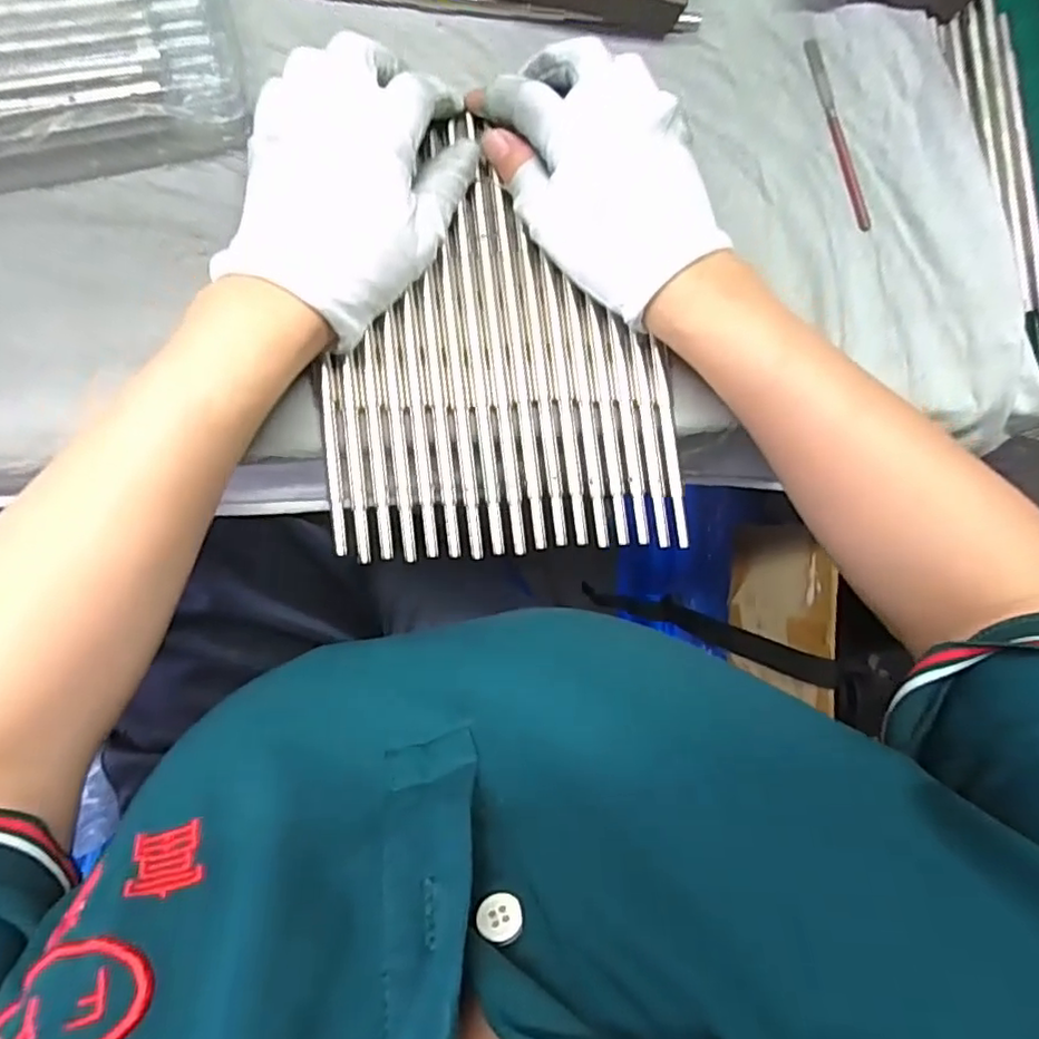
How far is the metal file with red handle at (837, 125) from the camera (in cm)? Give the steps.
Edge pixels: (809, 39), (867, 232)
Real size ~ 10.9 cm
Apparent size = sqrt((867 - 809)**2 + (232 - 39)**2) = 202 px
Focal length ~ 690 px
Distance from the camera = focal length * real size / apparent size = 690 * 10.9 / 202 = 37.2 cm
